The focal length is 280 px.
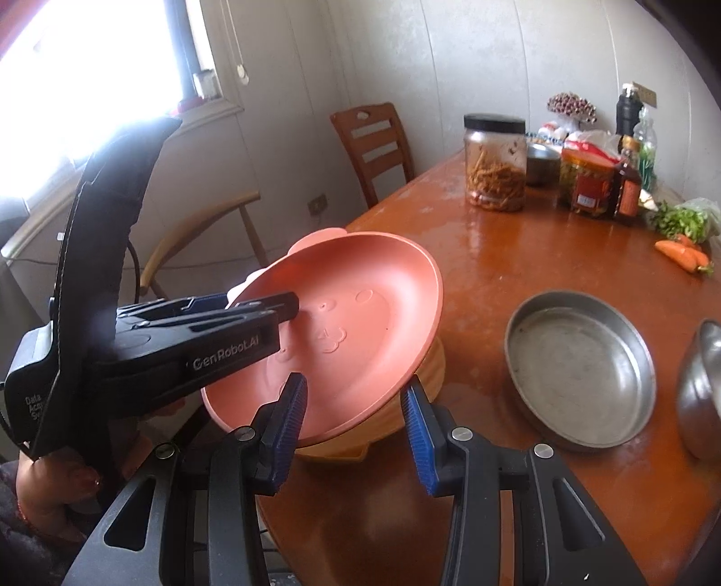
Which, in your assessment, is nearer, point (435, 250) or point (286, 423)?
point (286, 423)

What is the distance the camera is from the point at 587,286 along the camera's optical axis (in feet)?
0.697

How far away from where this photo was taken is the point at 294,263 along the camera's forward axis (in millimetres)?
198

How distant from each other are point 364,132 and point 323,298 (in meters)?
1.125

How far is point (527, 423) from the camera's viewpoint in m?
0.142

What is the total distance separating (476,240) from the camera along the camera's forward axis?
29.9cm

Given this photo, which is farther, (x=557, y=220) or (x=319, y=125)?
(x=319, y=125)

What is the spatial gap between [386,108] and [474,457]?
1326 mm

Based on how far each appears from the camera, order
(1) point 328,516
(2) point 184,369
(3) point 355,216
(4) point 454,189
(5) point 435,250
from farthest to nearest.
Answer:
(3) point 355,216, (4) point 454,189, (5) point 435,250, (1) point 328,516, (2) point 184,369

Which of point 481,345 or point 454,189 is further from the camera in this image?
point 454,189

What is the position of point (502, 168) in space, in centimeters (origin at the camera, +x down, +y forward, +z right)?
(-18.7, 30.2, 19.7)

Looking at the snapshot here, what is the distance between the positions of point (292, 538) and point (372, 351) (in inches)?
4.89

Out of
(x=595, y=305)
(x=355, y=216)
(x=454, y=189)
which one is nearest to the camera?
(x=595, y=305)

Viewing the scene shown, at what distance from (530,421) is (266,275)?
0.204m

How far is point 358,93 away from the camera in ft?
3.473

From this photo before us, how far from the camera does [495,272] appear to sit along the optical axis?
253mm

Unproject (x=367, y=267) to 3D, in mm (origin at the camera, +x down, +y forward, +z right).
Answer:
(-28, 190, 8)

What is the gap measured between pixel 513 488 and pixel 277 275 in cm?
18.8

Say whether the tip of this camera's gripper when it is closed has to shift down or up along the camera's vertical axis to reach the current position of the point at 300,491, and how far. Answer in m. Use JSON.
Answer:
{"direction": "down", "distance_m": 0.076}

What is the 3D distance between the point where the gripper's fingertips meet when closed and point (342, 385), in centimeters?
1.3

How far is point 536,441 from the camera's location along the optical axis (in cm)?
13.2

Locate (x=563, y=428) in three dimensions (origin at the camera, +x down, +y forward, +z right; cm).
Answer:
(7.8, 13.0, 13.4)

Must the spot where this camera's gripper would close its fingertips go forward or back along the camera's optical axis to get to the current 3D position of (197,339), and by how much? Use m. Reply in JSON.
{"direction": "back", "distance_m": 0.047}

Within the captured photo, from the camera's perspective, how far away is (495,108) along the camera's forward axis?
798 millimetres

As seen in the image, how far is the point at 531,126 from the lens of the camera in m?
0.759

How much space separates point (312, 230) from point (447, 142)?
742mm

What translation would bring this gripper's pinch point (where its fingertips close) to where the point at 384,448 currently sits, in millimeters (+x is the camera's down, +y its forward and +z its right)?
(50, 26, 17)
